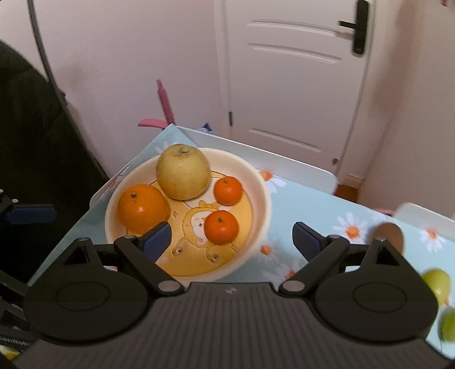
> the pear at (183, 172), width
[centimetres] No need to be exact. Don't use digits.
Seven centimetres.
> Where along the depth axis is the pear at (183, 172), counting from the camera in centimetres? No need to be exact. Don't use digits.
Twenty-four centimetres.
